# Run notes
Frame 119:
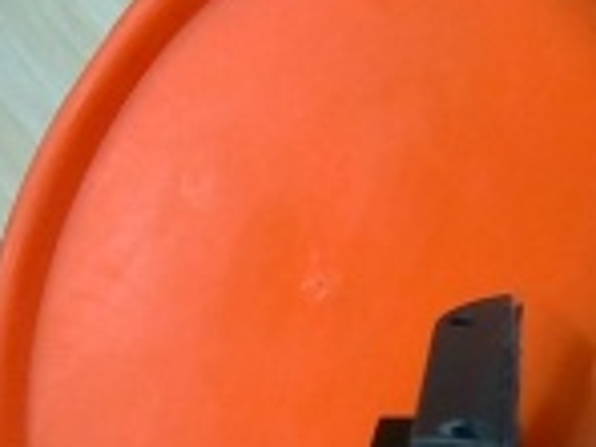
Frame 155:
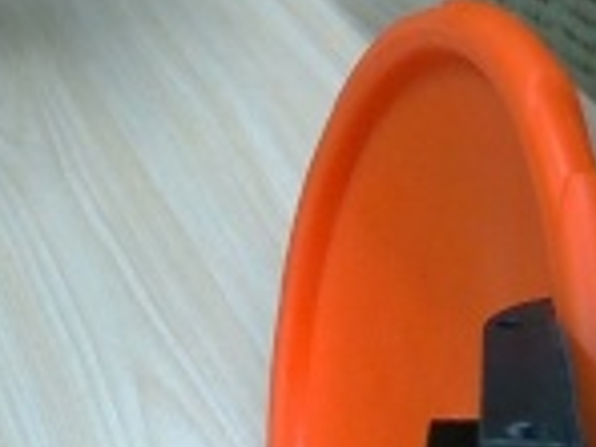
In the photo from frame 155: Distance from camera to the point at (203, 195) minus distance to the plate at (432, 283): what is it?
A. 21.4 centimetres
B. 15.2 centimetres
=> B.
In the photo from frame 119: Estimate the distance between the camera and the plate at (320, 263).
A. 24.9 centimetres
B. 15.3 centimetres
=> B.
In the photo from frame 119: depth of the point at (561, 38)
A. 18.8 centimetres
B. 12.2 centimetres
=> B.
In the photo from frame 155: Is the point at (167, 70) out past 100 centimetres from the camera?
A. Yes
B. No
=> B.
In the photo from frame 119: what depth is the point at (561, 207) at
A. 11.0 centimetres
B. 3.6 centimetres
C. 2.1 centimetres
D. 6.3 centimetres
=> A.
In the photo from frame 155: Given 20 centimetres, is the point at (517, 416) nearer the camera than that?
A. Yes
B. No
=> A.
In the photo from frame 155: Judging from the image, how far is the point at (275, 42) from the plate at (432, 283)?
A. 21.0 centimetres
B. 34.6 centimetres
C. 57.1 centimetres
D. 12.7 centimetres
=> A.
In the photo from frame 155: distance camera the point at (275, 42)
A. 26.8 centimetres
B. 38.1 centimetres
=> B.
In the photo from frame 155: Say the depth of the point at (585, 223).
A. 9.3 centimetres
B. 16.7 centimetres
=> A.
